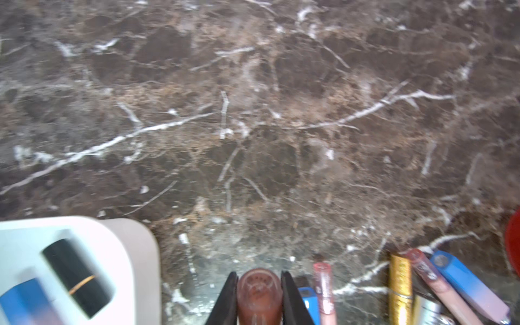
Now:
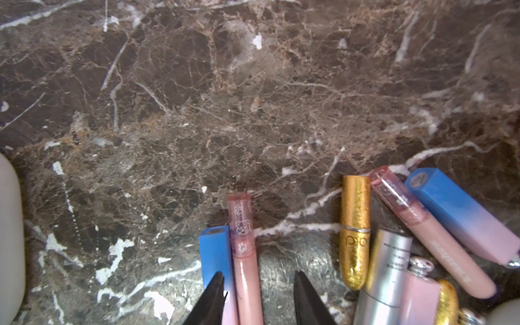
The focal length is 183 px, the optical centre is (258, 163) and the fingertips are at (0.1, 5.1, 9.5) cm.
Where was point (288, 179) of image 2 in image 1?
[351, 253]
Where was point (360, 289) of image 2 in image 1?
out of view
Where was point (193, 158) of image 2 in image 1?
[285, 235]
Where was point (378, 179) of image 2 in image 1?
[415, 260]
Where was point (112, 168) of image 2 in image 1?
[225, 240]
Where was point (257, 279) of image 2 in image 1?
out of view
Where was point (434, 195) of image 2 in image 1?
[453, 274]
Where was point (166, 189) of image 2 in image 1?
[265, 257]
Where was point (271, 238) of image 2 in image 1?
[340, 297]
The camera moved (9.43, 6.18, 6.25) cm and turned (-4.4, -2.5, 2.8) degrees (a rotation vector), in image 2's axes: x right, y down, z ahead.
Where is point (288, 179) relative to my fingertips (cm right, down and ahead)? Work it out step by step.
In image 1: (351, 253)
Lens distortion: small
With the camera's turn undone = (351, 253) rotated by (4.4, 2.5, -2.8) degrees = (362, 233)
Disparity in x = 362 - 288 = 74 px
Pixels from centre = 362 - 258 = 104 px
Depth = (focal length * move right - pixels from centre * move ahead) / disparity = (183 * 9.43 - 104 * 6.25) / 74 = (1725.69 - 650) / 74 = 1075.69 / 74 = 14.5 cm
Right of the camera = (x - centre x) * depth / focal length = (288 - 258) * 14.5 / 183 = 2.4 cm
Down from the camera = (y - centre y) * depth / focal length = (179 - 163) * 14.5 / 183 = 1.3 cm
From the fingertips = (right, down, depth) - fingertips = (2.4, 1.3, 14.5) - (0.1, 5.1, 9.5) = (2.3, -3.8, 5.0) cm
Between the fingers? no
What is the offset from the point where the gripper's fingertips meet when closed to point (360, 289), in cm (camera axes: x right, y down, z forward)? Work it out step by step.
In image 1: out of view, so can't triangulate
Estimated depth: about 13.4 cm
Right of the camera: about 7.5 cm
Down from the camera: about 8.7 cm
From the fingertips = (right, down, depth) - fingertips = (7.5, 8.7, 13.4) - (0.1, 5.1, 9.5) = (7.4, 3.6, 3.9) cm
Between the fingers? no
